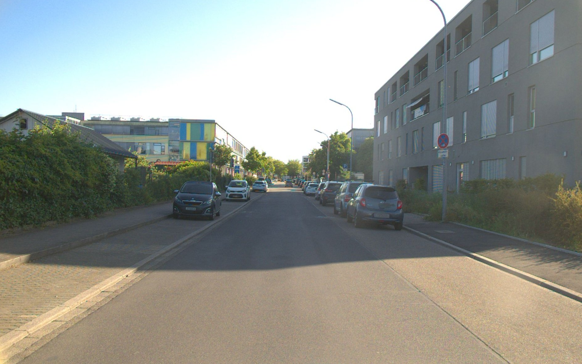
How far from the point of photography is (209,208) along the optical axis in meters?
19.5

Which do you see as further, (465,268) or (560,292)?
(465,268)

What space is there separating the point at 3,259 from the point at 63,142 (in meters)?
7.79

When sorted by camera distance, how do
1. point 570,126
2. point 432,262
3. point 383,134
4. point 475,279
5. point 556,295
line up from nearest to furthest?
point 556,295
point 475,279
point 432,262
point 570,126
point 383,134

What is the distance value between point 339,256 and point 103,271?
4.56m

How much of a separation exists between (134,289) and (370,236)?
904 centimetres

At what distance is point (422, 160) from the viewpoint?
52.2 m

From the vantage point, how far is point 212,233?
581 inches

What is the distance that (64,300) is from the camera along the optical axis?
6274 millimetres

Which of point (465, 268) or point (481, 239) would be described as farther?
point (481, 239)

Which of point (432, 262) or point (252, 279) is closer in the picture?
point (252, 279)

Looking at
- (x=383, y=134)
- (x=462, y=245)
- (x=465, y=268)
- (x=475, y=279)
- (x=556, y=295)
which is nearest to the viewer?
(x=556, y=295)

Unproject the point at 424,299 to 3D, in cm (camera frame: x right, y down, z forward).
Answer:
(183, 153, 686)

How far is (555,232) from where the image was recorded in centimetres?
1376

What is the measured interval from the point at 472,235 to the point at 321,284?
9.03 metres

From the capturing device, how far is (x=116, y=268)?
8.48 metres

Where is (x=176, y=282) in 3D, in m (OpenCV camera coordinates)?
(-1.72, 1.44, 7.56)

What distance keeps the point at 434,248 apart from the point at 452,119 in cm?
3321

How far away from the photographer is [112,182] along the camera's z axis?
18.4m

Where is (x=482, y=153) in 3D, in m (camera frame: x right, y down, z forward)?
(14.07, -1.98, 36.55)

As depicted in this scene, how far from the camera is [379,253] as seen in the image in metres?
11.0

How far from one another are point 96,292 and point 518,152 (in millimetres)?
29467

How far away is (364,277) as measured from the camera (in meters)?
8.17
